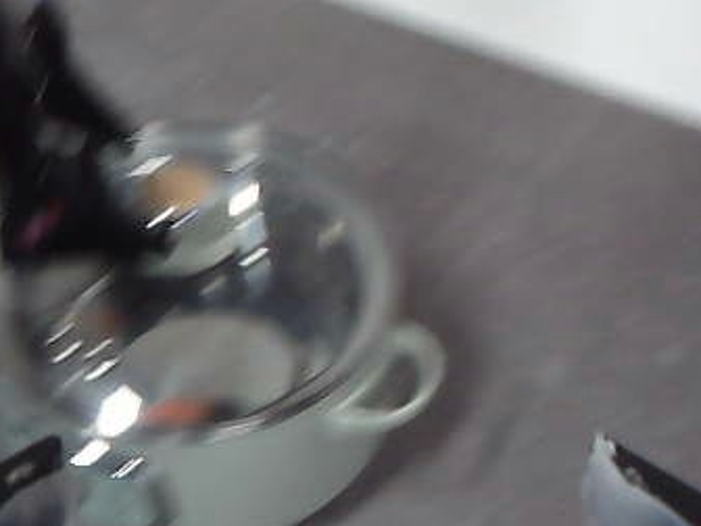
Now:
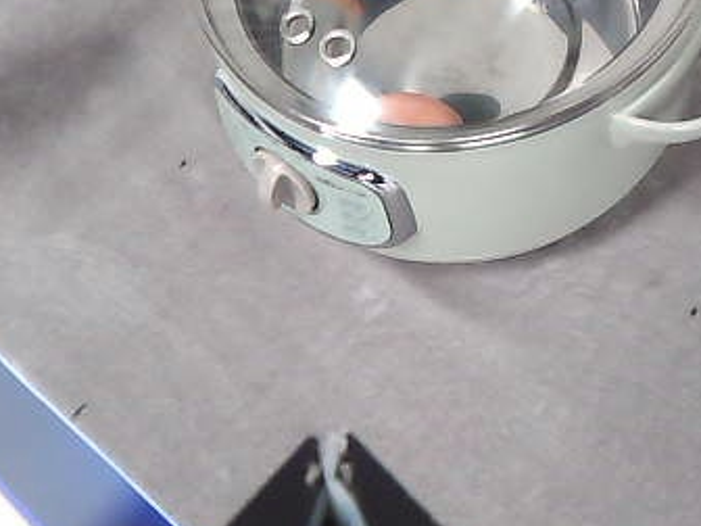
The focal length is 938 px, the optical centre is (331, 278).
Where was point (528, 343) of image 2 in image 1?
out of view
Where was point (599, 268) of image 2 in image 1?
out of view
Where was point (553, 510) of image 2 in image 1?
out of view
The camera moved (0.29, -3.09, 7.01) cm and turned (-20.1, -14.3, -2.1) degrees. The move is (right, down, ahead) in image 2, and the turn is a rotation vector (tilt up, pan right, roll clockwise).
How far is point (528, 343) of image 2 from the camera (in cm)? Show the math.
Same point in image 1: out of view, so can't triangulate
Estimated depth: about 48.9 cm
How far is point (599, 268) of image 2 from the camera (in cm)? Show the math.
Same point in image 1: out of view, so can't triangulate
Estimated depth: about 49.8 cm
